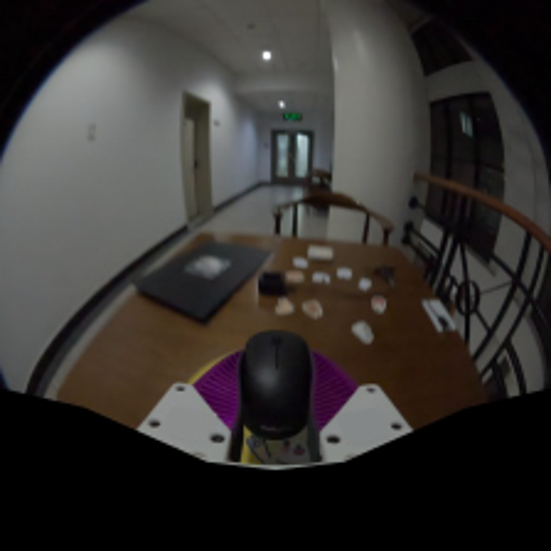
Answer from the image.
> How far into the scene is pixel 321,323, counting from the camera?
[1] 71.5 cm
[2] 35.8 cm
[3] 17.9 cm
[2]
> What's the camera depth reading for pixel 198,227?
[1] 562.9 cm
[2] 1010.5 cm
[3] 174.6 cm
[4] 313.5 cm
[4]
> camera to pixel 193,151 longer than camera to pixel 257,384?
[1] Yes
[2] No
[1]
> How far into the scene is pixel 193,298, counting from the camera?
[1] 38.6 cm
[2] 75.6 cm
[1]
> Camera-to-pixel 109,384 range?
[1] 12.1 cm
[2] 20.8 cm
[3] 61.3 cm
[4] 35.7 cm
[2]
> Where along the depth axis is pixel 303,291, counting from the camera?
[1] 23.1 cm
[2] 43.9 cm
[2]
